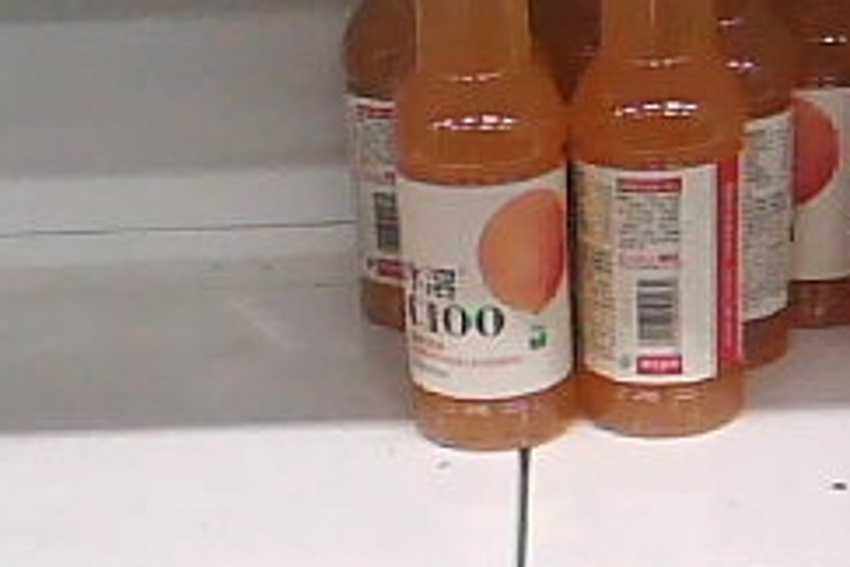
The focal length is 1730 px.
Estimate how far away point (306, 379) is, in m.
0.722
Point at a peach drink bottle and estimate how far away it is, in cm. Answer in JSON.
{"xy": [659, 120], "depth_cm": 60.2}
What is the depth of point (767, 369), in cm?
70.4
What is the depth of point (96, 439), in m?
0.682
